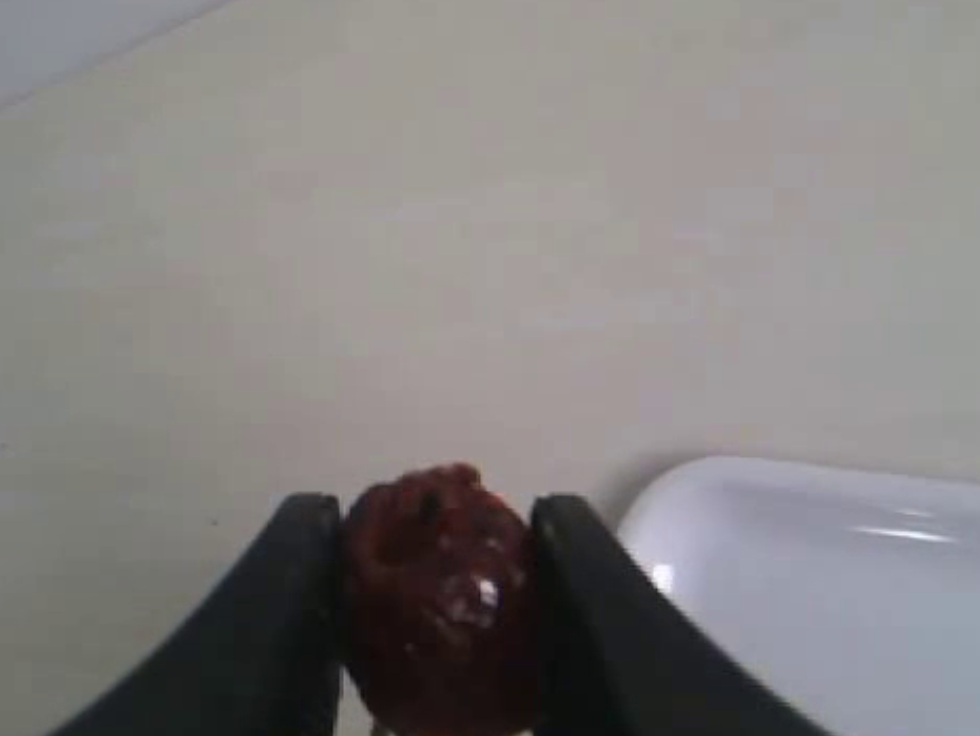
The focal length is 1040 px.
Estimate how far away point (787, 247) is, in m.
0.265
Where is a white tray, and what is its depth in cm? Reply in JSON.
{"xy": [930, 616], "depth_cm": 22.1}
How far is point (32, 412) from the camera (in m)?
0.491
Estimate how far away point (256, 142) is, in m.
0.425
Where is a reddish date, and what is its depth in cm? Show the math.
Position in the image: (439, 587)
Edges: (341, 620), (535, 614)
Apparent size = √((535 - 341)² + (620 - 614)²) = 194 px
Actual size ≈ 1.9 cm
Depth = focal length × actual size / apparent size = 1040 × 1.9 / 194 = 10.2 cm
